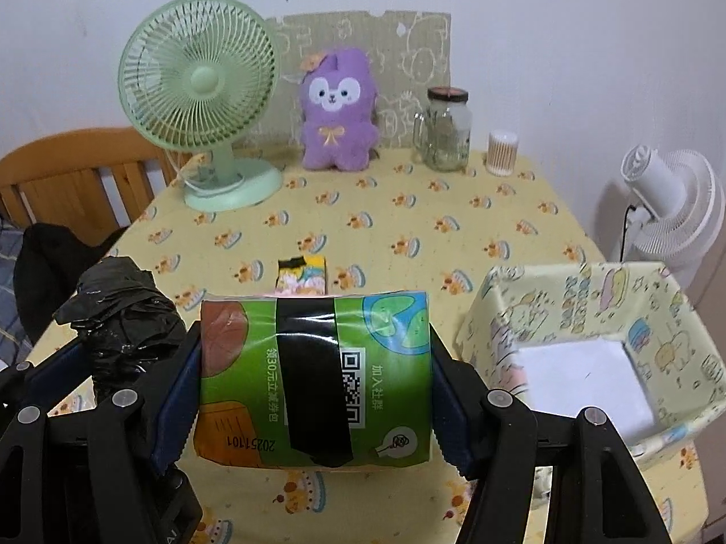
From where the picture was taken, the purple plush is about 56.6 centimeters away.
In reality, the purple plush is 12.5 centimeters wide.
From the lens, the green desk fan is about 37.7 centimeters away.
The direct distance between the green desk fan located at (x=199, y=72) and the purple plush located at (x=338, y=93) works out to 26.6 centimeters.
